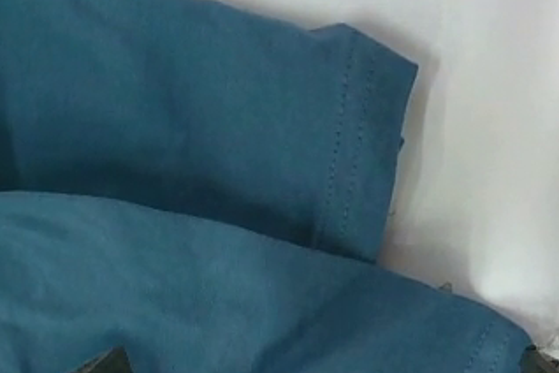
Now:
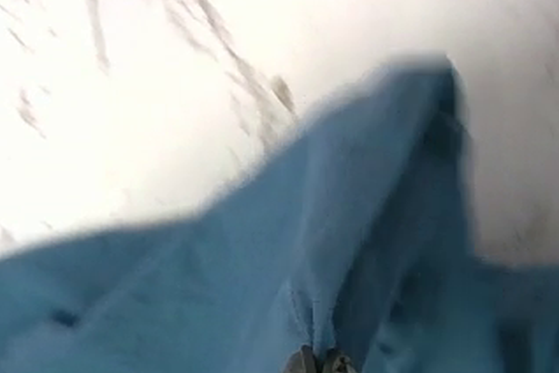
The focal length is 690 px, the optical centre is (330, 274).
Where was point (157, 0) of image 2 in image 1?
out of view
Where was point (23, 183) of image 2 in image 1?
out of view
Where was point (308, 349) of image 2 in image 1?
moved
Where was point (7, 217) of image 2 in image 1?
out of view
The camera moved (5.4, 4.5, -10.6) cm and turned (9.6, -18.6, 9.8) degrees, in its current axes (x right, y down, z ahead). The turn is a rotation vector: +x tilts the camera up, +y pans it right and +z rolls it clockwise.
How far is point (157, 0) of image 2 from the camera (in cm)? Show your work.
Match in image 1: out of view, so can't triangulate
Depth by eye ≈ 34.8 cm
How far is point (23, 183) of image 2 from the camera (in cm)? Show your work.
Match in image 1: out of view, so can't triangulate
Depth by eye ≈ 41.9 cm
